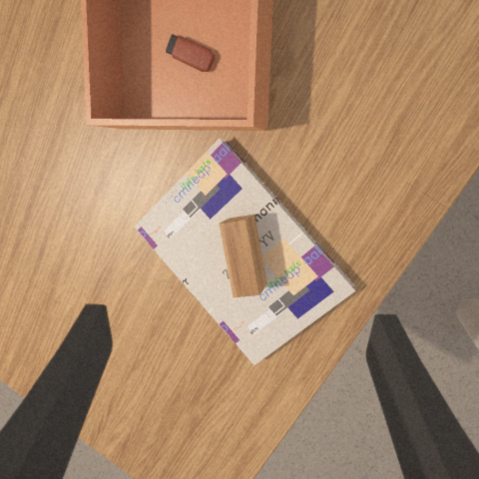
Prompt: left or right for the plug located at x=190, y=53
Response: Left

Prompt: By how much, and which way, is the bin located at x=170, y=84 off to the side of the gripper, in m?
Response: Left 0.080 meters

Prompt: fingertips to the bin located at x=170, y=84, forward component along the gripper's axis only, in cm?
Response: Approx. 36.3 centimeters

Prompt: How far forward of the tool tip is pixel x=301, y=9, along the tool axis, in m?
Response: Approx. 0.354 meters

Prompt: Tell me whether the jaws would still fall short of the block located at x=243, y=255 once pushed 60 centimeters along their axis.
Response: No

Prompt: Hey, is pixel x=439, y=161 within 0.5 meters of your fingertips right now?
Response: Yes

